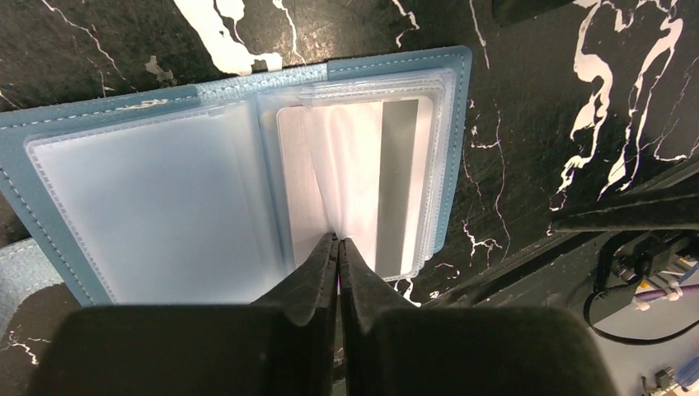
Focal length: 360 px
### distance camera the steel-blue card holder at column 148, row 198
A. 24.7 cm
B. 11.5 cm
B.

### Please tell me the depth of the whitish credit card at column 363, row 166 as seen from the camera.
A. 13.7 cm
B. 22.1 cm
A.

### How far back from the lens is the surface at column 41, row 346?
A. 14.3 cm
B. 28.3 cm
A.

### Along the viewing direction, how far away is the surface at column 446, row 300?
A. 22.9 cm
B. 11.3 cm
A.

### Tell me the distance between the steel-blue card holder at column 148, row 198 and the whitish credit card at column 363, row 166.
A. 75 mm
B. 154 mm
A.

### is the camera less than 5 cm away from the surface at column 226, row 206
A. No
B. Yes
A.

